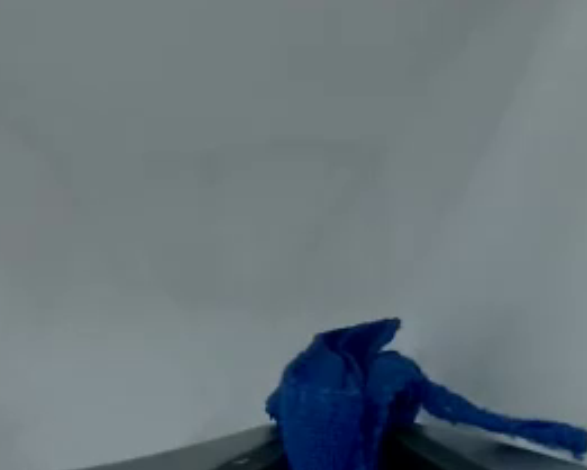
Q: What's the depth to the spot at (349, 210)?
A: Approx. 181mm
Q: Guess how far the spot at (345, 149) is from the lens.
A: Approx. 184mm
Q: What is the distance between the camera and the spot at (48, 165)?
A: Approx. 181mm
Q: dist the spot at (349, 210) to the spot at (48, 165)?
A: Approx. 175mm
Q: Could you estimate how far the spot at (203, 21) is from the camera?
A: Approx. 189mm
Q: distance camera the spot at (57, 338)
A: Approx. 172mm
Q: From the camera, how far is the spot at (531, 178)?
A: Approx. 171mm
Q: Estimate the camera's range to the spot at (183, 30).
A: Approx. 188mm
